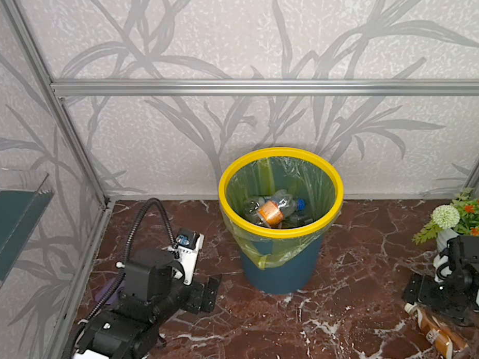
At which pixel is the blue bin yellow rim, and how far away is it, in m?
(277, 261), 0.825 m
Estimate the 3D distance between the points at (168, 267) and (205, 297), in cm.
14.2
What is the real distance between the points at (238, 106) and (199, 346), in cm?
63.8
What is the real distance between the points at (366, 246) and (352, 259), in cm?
6.5
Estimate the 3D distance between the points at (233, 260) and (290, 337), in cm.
28.1
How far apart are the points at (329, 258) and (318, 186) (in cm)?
25.2
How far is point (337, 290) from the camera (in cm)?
102.8
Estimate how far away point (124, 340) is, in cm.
49.9
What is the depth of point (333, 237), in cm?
114.4
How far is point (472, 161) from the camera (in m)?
1.188
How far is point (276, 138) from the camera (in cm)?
111.8
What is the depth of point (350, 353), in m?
0.911
